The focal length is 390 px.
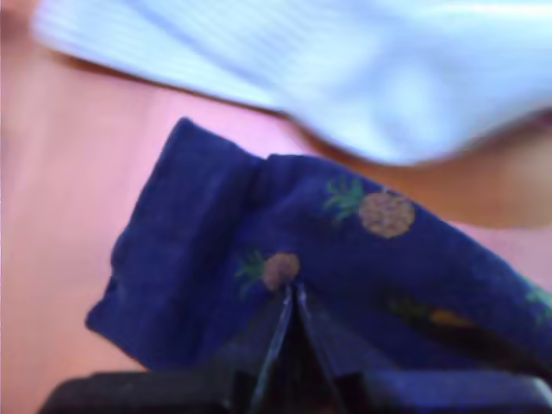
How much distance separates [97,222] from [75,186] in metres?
0.015

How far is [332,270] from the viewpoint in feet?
0.392

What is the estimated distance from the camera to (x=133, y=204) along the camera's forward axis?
0.135 m

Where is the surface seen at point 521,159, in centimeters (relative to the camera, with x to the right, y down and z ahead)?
(9.4, -2.1, 15.4)

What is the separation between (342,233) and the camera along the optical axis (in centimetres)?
11.8

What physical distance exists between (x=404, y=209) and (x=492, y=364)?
0.175 ft

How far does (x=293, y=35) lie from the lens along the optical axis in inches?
5.28

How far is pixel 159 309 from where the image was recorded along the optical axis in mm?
116

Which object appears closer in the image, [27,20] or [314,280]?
[314,280]

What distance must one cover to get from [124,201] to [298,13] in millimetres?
87

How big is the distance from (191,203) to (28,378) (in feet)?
0.241

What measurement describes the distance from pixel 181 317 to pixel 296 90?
0.085 m

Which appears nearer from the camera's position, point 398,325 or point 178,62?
point 398,325

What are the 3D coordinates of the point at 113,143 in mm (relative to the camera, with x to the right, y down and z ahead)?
(-60, -24, 139)

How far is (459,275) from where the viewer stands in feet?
0.374

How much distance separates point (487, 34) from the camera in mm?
103

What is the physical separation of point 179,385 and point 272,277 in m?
0.066

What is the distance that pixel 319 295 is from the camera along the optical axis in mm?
121

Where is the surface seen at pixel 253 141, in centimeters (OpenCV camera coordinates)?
(-1.1, -2.6, 14.5)

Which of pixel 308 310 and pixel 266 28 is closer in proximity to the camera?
pixel 308 310

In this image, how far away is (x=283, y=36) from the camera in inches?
5.36
